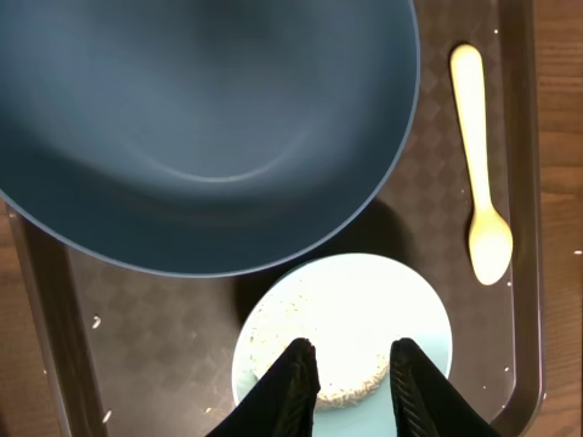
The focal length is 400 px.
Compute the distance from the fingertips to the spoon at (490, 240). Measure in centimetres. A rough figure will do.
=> Approx. 20 centimetres
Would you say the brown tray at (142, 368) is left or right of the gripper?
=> Left
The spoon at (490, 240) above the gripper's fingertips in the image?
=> Yes
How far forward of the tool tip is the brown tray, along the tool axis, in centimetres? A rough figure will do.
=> Approx. 9 centimetres
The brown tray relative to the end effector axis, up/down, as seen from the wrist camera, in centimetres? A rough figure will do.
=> Down: 10 centimetres
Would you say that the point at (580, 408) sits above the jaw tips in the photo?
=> No
